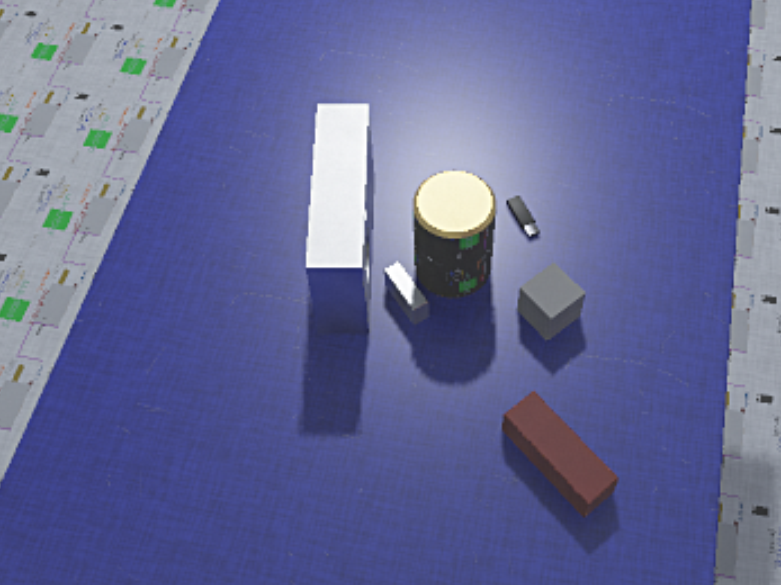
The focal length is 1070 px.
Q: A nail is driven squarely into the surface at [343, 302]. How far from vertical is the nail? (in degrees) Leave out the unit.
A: 90
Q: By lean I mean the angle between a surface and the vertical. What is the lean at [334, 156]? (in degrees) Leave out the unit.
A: 90
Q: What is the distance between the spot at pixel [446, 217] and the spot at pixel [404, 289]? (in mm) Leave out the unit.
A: 93
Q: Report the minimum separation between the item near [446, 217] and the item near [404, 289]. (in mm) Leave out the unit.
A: 13
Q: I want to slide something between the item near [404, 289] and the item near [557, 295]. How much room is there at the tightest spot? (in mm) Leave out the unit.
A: 83
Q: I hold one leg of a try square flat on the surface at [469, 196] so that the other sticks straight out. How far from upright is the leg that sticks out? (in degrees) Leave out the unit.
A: 0
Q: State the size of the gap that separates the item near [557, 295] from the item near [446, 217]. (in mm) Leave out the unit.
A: 39
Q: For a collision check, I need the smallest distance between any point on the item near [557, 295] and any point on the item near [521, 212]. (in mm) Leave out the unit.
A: 57
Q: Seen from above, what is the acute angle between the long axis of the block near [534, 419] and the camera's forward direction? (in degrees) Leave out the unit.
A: 35
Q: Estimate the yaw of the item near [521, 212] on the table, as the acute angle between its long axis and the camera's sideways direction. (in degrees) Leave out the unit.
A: 67
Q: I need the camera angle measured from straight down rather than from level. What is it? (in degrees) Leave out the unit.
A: 31
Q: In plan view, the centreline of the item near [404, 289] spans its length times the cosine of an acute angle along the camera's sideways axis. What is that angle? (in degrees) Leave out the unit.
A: 59
